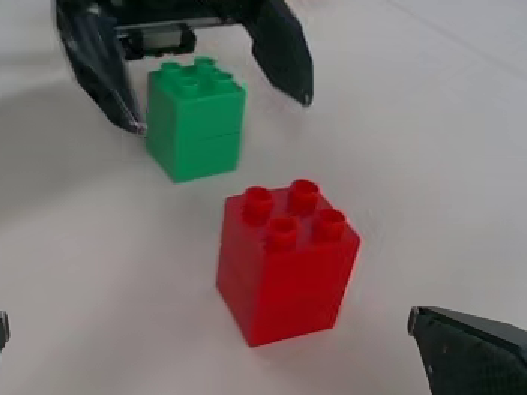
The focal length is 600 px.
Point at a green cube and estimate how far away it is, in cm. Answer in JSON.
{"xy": [195, 101], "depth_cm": 23.6}
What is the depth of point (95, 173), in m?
0.26
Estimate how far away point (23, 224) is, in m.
0.23
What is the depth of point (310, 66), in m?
0.29
